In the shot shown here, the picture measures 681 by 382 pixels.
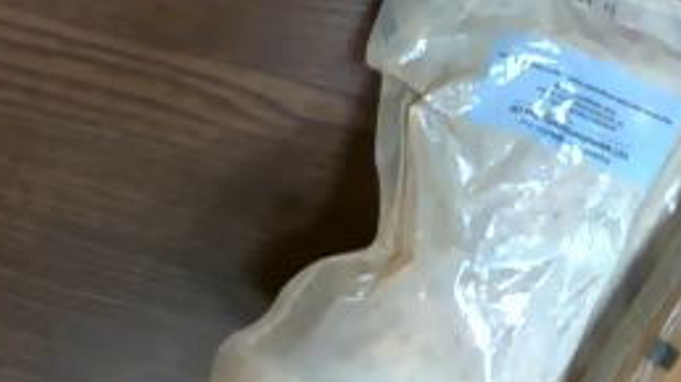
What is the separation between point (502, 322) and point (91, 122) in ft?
0.55

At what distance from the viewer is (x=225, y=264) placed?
33.2 centimetres

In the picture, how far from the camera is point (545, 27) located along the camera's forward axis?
27.4 centimetres

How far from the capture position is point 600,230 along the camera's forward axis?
29.4 cm

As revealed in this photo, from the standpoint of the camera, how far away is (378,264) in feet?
0.91

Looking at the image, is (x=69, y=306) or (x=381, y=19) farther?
(x=69, y=306)

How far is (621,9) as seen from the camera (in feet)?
0.95

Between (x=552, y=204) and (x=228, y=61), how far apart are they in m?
0.13

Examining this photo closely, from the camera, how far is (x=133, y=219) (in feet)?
1.08

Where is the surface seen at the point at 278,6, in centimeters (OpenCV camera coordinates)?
(-2.2, -6.8, 31.2)

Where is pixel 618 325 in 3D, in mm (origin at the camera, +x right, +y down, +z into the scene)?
(105, 50, 322)

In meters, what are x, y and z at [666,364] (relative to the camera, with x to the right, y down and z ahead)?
(0.111, 0.059, 0.291)

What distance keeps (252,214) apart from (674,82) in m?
0.16

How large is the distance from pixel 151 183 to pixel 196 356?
0.229 feet

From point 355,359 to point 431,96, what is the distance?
9.0 centimetres

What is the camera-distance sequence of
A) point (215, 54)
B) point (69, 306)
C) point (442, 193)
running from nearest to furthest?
point (442, 193), point (215, 54), point (69, 306)

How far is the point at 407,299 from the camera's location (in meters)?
0.28

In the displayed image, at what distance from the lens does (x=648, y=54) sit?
0.28m

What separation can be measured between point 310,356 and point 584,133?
11.7cm

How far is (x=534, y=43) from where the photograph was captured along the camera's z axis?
0.27 meters

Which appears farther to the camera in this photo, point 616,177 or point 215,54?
point 215,54

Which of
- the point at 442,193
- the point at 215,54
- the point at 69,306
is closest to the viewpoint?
the point at 442,193

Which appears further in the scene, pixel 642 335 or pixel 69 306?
pixel 69 306
